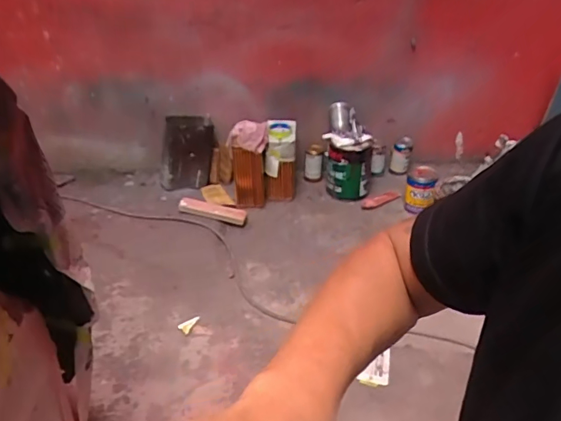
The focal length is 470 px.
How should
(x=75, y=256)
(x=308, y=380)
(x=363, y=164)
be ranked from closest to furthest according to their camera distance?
(x=308, y=380), (x=75, y=256), (x=363, y=164)

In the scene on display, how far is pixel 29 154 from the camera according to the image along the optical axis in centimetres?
43.7

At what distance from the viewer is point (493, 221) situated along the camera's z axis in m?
0.32

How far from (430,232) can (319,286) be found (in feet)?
2.89

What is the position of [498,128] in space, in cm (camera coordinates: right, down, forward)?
(79.8, -30.0, 170.8)

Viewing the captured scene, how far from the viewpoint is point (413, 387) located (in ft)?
3.29

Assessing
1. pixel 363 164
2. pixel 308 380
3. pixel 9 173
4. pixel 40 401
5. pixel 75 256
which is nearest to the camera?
pixel 308 380

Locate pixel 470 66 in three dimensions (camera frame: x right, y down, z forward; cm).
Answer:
(67.8, -51.5, 166.7)

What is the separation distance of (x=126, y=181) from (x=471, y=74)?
4.341ft

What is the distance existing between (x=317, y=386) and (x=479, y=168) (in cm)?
154.1

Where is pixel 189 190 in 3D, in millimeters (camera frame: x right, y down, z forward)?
(-325, -70, 1662)

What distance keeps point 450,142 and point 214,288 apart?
106.7 cm

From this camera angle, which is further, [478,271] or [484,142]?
[484,142]

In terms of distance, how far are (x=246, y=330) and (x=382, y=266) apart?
740mm

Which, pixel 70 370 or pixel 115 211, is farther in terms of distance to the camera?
pixel 115 211

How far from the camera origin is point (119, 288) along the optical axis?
1227 millimetres

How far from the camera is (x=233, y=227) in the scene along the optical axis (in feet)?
5.01

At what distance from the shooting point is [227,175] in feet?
5.81

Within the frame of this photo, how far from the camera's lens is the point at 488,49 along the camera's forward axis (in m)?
1.66

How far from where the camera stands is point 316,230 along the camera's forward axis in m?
1.52

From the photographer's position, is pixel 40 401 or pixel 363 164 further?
pixel 363 164

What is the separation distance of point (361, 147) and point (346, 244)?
14.81 inches

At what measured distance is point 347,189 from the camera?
1.64m
